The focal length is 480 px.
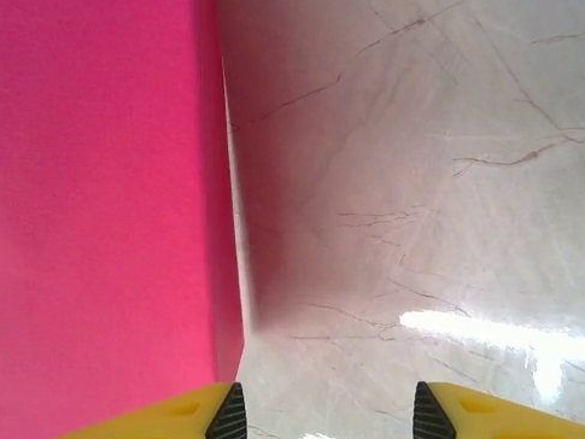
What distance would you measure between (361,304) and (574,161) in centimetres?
9.5

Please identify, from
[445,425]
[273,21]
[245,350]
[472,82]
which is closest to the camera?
[445,425]

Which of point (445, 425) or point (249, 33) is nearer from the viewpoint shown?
point (445, 425)

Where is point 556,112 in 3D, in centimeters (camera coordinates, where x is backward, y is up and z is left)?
(-12.6, 2.9, -7.2)

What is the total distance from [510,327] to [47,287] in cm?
14.5

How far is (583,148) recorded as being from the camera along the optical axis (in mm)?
123

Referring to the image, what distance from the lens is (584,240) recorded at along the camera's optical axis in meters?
0.128

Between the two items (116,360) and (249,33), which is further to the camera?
(249,33)

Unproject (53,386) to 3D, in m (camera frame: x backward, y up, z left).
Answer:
(-0.155, -0.054, 0.077)

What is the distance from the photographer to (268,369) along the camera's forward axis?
0.240m

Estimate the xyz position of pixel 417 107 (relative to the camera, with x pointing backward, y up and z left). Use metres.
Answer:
(-0.154, 0.037, -0.041)

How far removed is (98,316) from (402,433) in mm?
126

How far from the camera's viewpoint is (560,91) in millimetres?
124

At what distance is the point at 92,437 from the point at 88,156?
8.7cm

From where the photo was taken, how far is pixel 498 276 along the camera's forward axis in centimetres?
14.7

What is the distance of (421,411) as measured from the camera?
0.274 feet

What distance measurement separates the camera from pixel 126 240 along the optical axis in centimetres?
14.2

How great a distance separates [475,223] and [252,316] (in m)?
0.129

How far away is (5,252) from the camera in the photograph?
0.474 ft

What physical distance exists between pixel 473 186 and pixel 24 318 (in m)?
0.145

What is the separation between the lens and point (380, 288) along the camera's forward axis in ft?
0.592

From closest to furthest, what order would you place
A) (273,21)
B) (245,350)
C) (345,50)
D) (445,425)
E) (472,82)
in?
1. (445,425)
2. (472,82)
3. (345,50)
4. (273,21)
5. (245,350)

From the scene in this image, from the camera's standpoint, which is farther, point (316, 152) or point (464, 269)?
point (316, 152)
